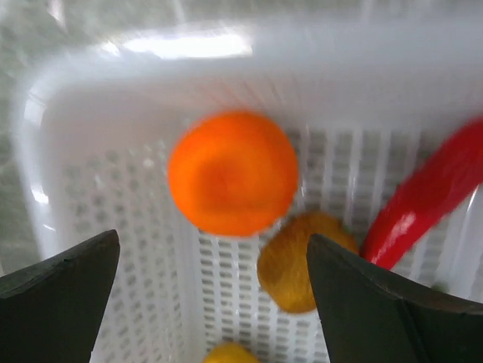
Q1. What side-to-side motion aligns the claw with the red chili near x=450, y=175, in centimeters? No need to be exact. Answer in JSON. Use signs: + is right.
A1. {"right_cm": 12}

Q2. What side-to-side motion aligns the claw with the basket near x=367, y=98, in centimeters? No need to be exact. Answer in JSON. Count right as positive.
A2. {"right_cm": 7}

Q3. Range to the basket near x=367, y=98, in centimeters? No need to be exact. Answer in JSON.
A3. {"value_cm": 15}

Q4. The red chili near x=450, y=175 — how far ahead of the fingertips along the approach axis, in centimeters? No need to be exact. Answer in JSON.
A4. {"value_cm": 4}

